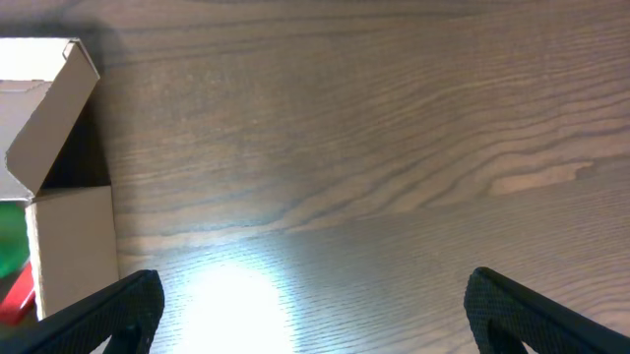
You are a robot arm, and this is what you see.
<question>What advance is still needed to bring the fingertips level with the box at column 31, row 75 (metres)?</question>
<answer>0.231 m</answer>
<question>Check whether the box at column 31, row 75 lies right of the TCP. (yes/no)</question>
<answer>No</answer>
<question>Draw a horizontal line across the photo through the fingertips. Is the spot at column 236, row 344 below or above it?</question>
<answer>Below</answer>
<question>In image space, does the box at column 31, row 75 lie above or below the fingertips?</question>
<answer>Above</answer>
